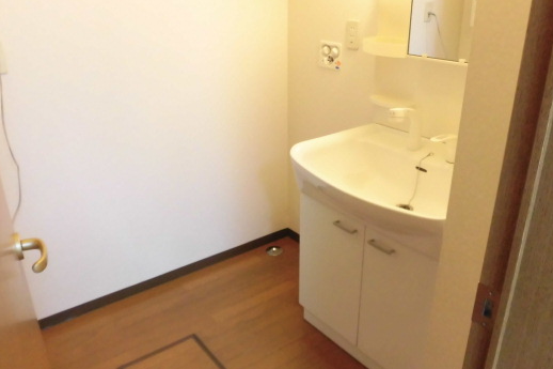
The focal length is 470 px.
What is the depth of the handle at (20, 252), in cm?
96.1
